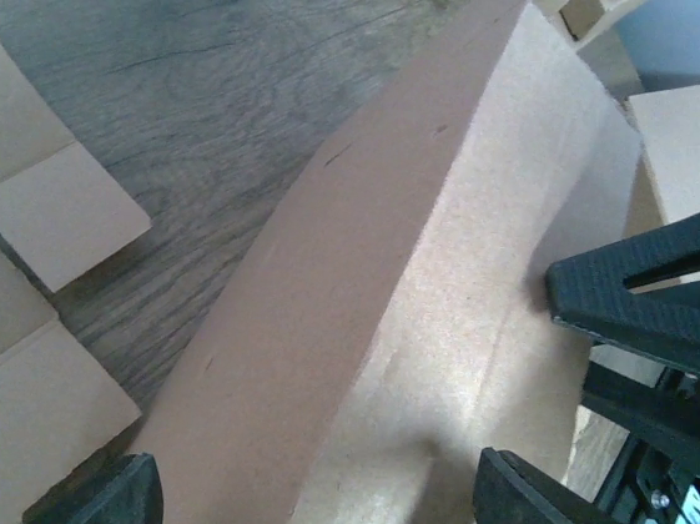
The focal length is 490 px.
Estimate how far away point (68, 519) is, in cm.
6.6
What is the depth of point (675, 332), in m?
0.101
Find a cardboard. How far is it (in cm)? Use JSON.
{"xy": [63, 212], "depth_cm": 22.9}
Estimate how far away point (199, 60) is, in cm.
28.4
